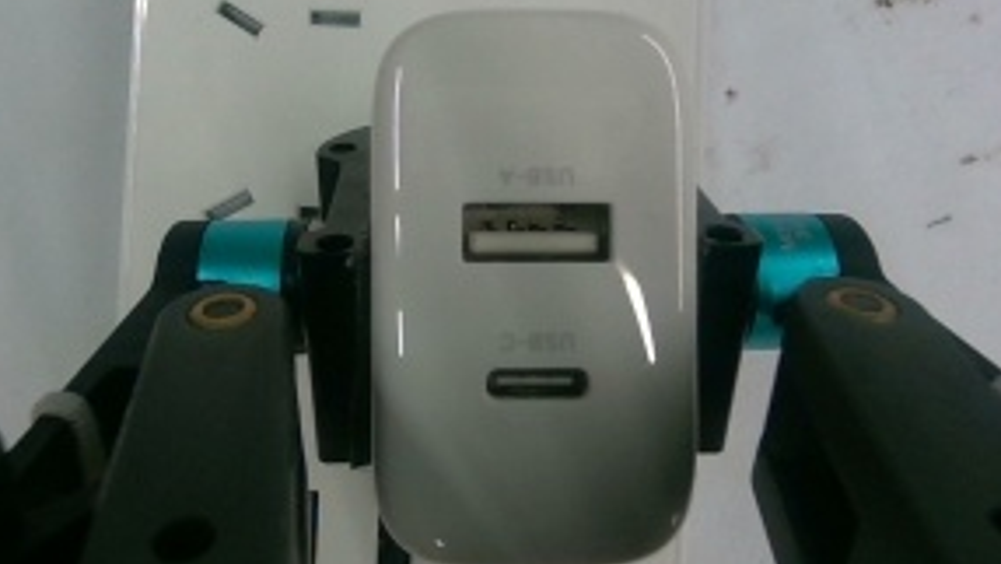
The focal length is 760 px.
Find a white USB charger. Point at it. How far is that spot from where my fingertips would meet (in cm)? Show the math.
Where the fingertips would meet: pixel (497, 274), depth ≈ 11.2 cm
White USB charger: pixel (526, 285), depth ≈ 8.3 cm
Forward = object depth - fingertip depth = 8.3 - 11.2 = -2.9 cm
Right of the fingertips ≈ 0.1 cm
Down from the fingertips ≈ -0.1 cm
Total distance = √(forward² + right² + down²) = √((-2.9)² + 0.1² + (-0.1)²) = 2.9 cm
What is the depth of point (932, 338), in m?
0.072
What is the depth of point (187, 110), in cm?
11.4
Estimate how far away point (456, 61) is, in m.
0.083
